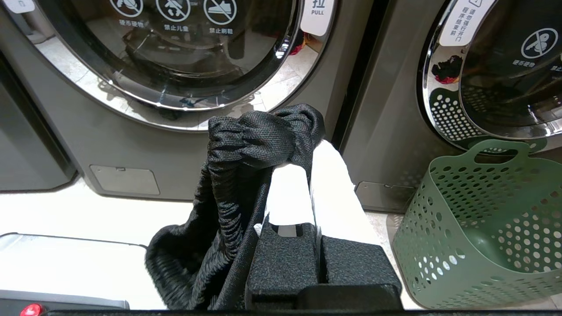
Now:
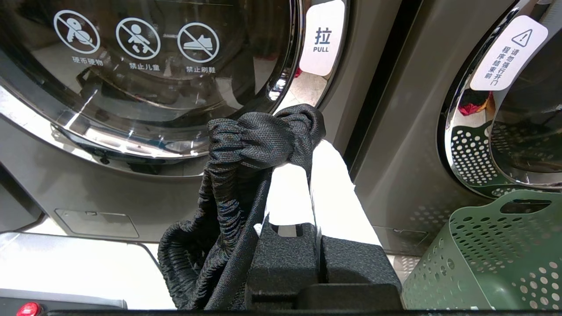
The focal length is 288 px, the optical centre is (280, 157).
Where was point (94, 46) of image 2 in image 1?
[137, 10]
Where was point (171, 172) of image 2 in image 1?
[193, 126]
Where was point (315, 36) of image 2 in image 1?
[313, 1]
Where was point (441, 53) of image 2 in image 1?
[415, 15]
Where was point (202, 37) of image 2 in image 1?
[223, 2]
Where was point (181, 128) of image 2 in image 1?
[203, 85]
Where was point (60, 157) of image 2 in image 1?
[102, 112]
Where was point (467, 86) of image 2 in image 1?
[437, 42]
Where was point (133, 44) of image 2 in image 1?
[169, 9]
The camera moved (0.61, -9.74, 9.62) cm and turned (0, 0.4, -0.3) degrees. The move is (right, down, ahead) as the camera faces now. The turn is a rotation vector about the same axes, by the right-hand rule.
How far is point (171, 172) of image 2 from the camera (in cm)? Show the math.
Match in image 1: (193, 126)
Lens distortion: small
Corrected for the turn = (193, 126) rotated by (0, -0.4, 0.3) degrees = (191, 125)
Shift in y = 125 - 172 = -47 px
Pixels from centre = 125 - 157 = -32 px
Depth = (focal length * move down - pixels from centre * move ahead) / shift = (288 * (-9.74) - (-32) * 9.62) / (-47) = (-2805.12 - (-307.84)) / (-47) = -2497.28 / (-47) = 53.1 cm
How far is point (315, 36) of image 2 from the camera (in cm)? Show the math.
Match in image 1: (313, 1)
Lens distortion: small
Corrected for the turn = (313, 1) rotated by (0, -0.4, 0.3) degrees = (312, 1)
Shift in y = 1 - 36 = -35 px
Pixels from centre = 1 - 157 = -156 px
Depth = (focal length * move down - pixels from centre * move ahead) / shift = (288 * (-9.74) - (-156) * 9.62) / (-35) = (-2805.12 - (-1500.72)) / (-35) = -1304.4 / (-35) = 37.3 cm
